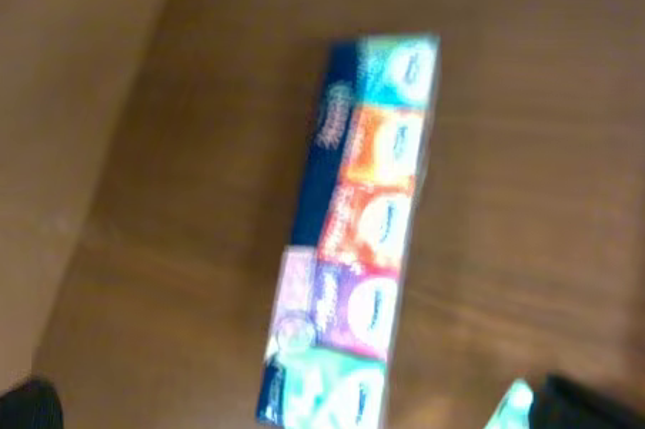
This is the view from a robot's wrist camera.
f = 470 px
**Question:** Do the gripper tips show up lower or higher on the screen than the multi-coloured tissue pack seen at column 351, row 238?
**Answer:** lower

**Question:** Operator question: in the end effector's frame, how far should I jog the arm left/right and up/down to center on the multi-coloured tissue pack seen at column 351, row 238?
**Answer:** 28 mm to the right, 57 mm down

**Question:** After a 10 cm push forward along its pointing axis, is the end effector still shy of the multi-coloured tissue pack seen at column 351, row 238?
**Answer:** yep

